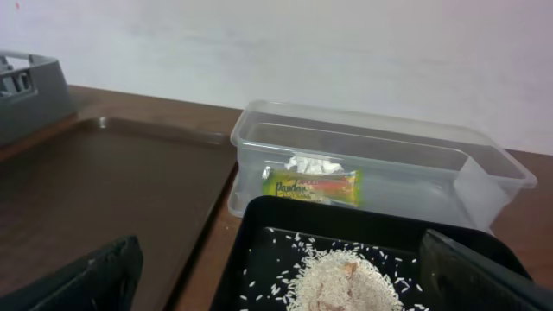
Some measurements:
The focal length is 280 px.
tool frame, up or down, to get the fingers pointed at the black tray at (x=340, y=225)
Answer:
down
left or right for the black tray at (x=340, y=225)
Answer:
right
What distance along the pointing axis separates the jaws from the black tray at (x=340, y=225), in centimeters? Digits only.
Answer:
17.5
